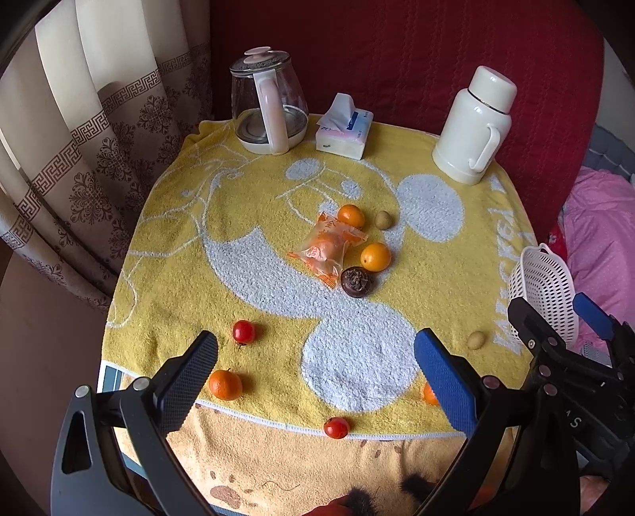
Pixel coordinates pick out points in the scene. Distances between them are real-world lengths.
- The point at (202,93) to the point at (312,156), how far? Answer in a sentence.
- Between the point at (202,93) and the point at (312,156), the distance is 695 millimeters.
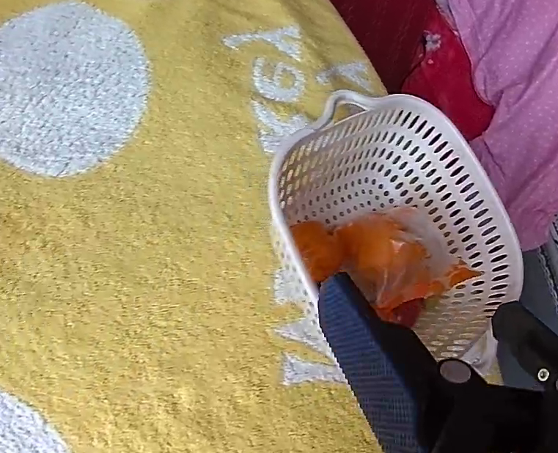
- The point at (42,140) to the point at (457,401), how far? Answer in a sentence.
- Between the point at (42,140) and the point at (457,401), the distance is 275 millimeters.
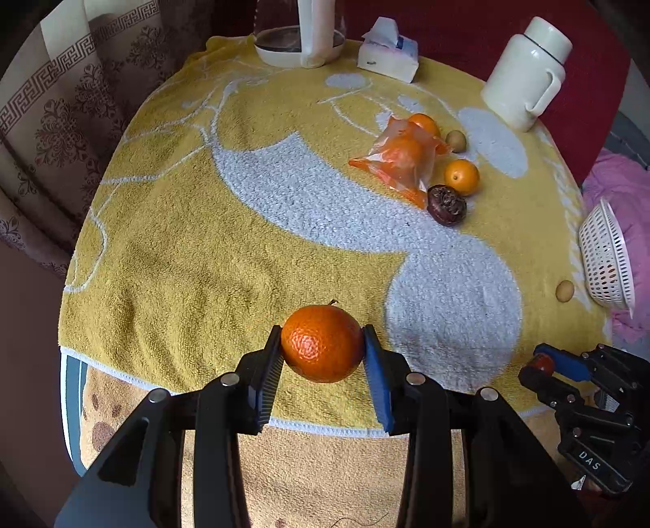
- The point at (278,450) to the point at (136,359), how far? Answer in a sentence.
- Between the point at (278,450) and the point at (136,359), the distance is 130 millimeters.
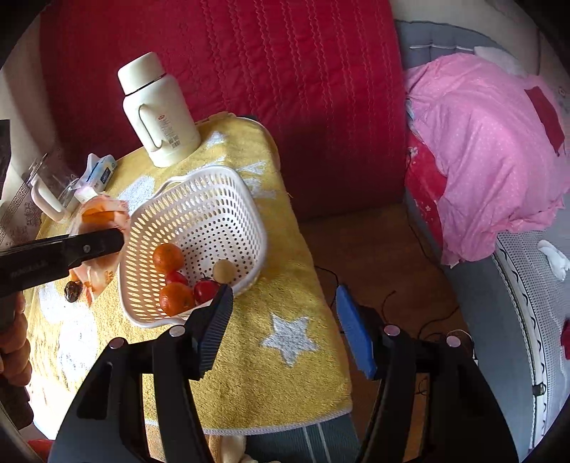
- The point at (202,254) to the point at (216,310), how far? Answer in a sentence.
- Between the point at (202,254) and the point at (216,310), the distance is 192 millimeters.
